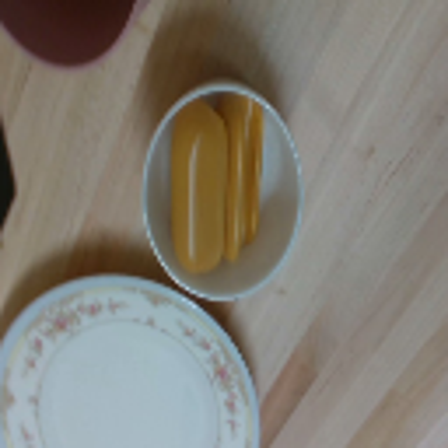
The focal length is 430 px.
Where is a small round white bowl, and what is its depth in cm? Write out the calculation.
Position in the image: (281, 190)
Edge pixels: (145, 190), (302, 190)
Apparent size = 302 - 145 = 157 px
Physical size: about 11.1 cm
Distance from the camera = focal length * physical size / apparent size = 430 * 11.1 / 157 = 30.4 cm
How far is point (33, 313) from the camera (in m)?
0.349
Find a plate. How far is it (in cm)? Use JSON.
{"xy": [99, 362], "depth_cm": 38.0}
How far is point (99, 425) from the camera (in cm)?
40.4
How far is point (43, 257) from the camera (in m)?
0.351
